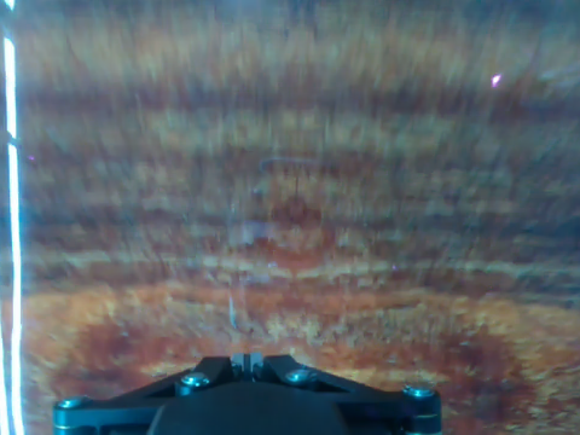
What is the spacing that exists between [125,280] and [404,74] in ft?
0.68

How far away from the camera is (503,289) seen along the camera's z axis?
1.112 feet

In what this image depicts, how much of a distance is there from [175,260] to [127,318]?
0.05 metres

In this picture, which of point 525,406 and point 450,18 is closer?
point 450,18

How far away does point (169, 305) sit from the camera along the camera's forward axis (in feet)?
1.09

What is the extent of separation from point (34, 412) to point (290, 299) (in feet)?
0.58

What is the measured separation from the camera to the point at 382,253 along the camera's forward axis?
334mm

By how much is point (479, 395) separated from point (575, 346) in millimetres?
65

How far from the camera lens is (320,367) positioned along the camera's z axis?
0.34m

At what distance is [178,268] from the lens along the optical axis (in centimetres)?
33.1

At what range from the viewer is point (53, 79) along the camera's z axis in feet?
1.03

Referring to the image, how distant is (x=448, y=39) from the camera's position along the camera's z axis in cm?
32.1

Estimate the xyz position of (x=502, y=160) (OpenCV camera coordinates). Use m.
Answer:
(0.124, -0.034, 0.330)

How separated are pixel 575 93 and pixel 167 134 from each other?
23.9 centimetres

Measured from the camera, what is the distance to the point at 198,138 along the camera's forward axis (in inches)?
12.67

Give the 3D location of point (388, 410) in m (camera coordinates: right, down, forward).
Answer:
(0.021, 0.041, 0.118)

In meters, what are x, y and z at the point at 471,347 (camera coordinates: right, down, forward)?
(0.111, 0.079, 0.343)

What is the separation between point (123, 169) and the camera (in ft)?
1.06

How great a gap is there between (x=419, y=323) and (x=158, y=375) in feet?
0.54

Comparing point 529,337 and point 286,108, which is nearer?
point 286,108

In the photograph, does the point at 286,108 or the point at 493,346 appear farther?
the point at 493,346
